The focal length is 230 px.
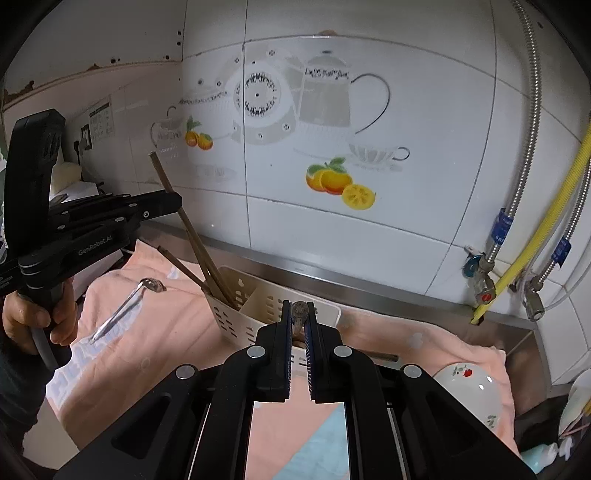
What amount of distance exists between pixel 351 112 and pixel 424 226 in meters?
0.182

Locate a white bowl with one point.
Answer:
(469, 391)

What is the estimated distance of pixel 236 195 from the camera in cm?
36.9

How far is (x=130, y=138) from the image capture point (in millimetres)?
371

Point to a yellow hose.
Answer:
(535, 236)

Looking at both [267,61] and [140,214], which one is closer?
[140,214]

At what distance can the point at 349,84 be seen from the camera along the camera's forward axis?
0.693 ft

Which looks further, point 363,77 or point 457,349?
point 457,349

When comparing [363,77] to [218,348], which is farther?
[218,348]

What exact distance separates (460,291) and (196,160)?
20.34 inches

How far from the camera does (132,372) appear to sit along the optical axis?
0.302 m

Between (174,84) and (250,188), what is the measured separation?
0.244 meters

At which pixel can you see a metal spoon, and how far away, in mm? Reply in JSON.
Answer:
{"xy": [151, 284], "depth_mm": 444}

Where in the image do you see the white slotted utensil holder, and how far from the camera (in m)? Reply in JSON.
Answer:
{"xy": [258, 306], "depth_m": 0.353}

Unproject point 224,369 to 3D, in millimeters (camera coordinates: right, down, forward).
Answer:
(-23, 38, 63)

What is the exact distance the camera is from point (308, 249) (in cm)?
38.1

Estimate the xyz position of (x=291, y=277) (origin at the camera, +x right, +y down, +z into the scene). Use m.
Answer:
(-0.005, 0.046, 0.394)

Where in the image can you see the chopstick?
[184, 221]

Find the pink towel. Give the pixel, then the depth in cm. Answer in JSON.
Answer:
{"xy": [166, 350], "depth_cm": 35.3}

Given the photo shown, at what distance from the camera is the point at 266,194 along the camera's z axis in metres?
0.348

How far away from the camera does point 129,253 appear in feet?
1.837

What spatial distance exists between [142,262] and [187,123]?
398 millimetres

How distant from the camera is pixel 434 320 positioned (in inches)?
13.20
